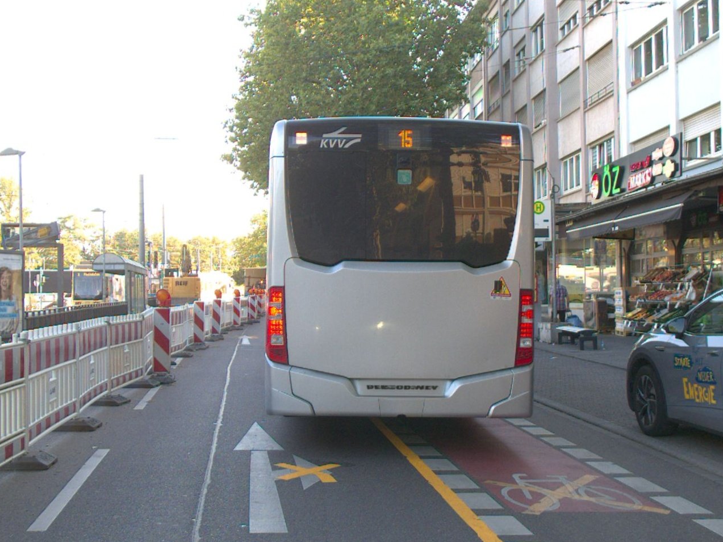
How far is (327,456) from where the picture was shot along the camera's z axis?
8.43 m

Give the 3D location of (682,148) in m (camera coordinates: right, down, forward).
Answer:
(8.56, -3.11, 24.77)

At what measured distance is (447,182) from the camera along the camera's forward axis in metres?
8.29

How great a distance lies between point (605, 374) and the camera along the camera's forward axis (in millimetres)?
15934

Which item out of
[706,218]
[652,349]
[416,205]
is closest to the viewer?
[416,205]

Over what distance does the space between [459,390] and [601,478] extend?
141 cm

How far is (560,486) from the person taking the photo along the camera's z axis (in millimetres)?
7497

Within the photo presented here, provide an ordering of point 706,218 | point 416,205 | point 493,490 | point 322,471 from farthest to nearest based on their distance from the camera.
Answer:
point 706,218 → point 416,205 → point 322,471 → point 493,490

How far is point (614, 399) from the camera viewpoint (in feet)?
41.5

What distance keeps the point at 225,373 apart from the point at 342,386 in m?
8.54

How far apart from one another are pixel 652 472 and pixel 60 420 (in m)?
5.60

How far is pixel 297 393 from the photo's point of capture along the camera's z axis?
26.8 ft

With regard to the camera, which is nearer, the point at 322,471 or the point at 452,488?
the point at 452,488

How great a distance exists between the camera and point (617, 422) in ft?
35.2

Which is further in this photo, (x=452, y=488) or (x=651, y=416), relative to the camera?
(x=651, y=416)

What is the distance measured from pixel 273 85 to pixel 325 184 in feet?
123

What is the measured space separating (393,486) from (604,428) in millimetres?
4053

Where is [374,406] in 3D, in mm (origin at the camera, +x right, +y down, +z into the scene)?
(118, 1148, 8177)

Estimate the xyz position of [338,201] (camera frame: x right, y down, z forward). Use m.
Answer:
(-0.21, -0.60, 8.24)

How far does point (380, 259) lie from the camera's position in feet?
27.2

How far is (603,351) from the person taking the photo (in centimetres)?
2072

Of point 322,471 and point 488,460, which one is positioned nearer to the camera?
point 322,471

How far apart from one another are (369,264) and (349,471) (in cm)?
175
